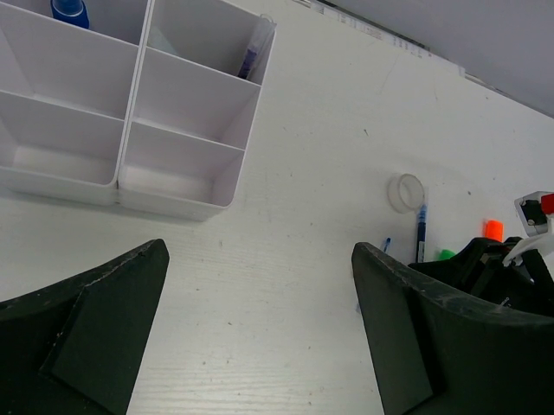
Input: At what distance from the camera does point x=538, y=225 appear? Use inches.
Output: 12.1 inches.
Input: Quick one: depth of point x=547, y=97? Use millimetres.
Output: 681 millimetres.
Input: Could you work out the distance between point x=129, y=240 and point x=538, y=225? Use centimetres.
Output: 38.0 centimetres.
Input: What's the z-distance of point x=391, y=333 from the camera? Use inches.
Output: 4.0 inches.
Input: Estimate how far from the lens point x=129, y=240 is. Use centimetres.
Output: 32.1 centimetres.
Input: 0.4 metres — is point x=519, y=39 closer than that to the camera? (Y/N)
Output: N.
